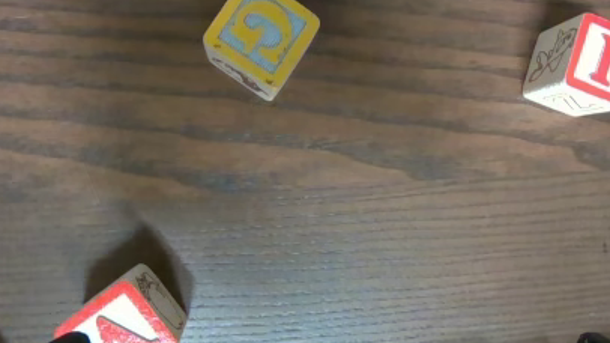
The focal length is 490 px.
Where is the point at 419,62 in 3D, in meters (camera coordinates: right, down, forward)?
(0.049, -0.046, 0.207)

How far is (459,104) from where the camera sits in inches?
8.25

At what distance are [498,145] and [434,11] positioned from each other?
6.4 cm

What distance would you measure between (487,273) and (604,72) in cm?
9.4

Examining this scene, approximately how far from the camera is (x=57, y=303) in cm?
19.0

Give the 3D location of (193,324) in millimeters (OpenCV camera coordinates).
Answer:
(-45, 61, 196)

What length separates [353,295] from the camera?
20.4cm

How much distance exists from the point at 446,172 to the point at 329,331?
84 millimetres

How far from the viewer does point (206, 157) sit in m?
0.197

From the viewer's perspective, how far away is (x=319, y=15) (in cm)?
20.2

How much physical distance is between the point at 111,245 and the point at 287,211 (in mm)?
70

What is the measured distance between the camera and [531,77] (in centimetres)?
20.8

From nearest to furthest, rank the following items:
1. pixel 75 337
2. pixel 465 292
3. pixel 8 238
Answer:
1. pixel 75 337
2. pixel 8 238
3. pixel 465 292

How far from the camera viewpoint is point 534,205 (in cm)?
21.4

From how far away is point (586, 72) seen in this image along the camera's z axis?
18.4 centimetres

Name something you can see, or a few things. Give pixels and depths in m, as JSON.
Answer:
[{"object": "cube", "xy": [122, 334], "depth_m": 0.163}]

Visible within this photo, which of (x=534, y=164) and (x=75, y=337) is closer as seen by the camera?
(x=75, y=337)

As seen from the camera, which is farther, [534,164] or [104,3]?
[534,164]
